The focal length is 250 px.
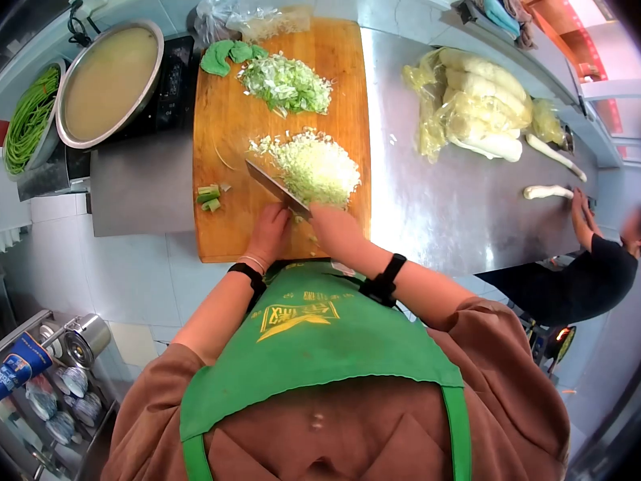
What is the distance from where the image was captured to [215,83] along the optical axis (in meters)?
0.474

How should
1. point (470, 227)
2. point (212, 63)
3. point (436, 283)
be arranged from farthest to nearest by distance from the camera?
point (470, 227)
point (212, 63)
point (436, 283)

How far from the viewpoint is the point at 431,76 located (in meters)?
0.553

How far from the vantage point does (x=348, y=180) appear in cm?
56.6

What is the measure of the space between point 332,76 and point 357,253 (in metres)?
0.454

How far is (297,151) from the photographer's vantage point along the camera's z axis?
52.8 cm

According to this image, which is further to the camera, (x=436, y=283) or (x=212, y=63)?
(x=212, y=63)

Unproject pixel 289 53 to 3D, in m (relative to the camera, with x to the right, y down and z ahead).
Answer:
(-0.075, -0.480, 0.495)

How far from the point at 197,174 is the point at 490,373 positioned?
2.092ft

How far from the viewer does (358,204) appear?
597 millimetres

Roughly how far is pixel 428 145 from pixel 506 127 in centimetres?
27.6

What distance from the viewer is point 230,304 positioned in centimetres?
38.3

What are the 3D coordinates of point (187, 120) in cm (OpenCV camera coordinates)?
(-31.8, -29.2, 48.2)

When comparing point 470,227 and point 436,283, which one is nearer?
point 436,283

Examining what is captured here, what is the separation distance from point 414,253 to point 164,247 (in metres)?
1.298

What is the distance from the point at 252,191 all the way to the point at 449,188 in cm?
57.1

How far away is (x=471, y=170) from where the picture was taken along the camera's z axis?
2.281 ft

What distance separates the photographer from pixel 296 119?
53.3cm

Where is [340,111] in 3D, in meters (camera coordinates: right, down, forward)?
(0.053, -0.316, 0.546)

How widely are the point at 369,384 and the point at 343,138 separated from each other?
0.534 m

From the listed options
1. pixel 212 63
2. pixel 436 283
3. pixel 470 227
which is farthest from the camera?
pixel 470 227

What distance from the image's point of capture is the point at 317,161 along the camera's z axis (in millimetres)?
532

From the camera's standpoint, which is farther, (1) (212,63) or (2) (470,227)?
(2) (470,227)
